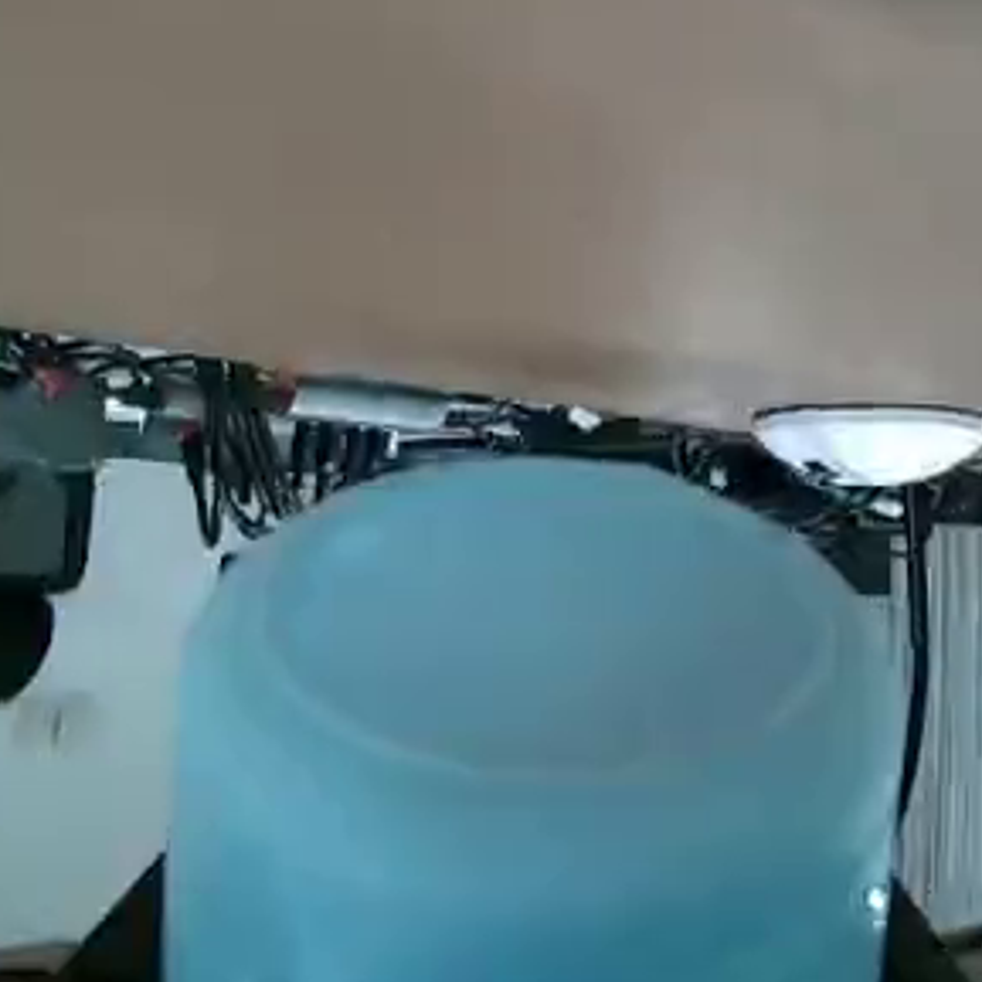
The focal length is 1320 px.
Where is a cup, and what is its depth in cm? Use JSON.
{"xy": [531, 847], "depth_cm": 9.1}
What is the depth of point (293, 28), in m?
0.226
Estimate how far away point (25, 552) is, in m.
2.182
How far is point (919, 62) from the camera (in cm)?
23.4
